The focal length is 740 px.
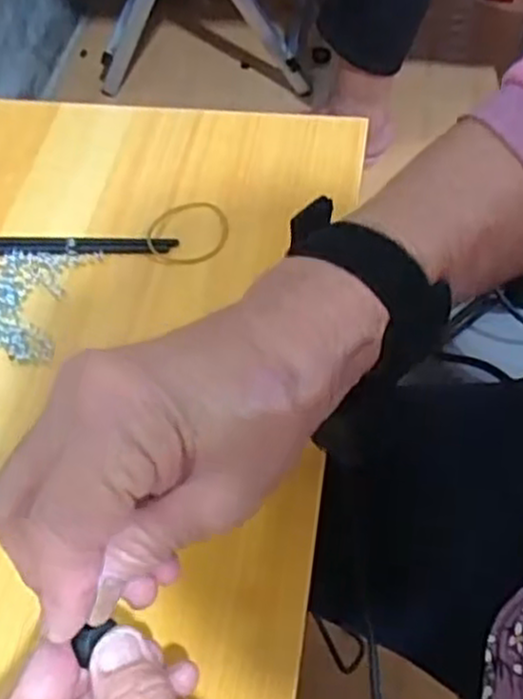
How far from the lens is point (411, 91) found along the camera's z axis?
3.983ft

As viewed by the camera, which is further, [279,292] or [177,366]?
[279,292]

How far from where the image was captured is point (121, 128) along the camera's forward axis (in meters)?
0.47

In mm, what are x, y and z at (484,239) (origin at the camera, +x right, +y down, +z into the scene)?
(83, -41, 277)

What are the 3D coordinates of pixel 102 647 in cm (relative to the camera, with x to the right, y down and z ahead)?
(-5.4, 9.9, 24.6)

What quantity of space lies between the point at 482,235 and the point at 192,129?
256 mm

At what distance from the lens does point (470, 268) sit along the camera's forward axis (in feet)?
0.92

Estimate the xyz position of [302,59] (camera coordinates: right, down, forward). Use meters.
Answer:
(0.072, -0.513, 1.305)

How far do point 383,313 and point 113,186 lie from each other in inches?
9.53

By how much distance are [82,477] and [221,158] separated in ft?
0.96

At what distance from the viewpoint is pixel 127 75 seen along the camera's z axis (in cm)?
140.4

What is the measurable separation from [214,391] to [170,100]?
4.252 feet

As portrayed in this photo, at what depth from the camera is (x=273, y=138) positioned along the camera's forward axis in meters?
0.47

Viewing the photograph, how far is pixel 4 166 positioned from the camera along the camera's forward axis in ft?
1.54

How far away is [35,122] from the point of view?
0.49 meters

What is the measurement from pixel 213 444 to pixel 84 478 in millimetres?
39

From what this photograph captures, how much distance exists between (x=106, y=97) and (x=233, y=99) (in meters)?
0.24

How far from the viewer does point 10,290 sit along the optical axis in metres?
0.41

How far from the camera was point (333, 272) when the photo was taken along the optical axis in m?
0.27
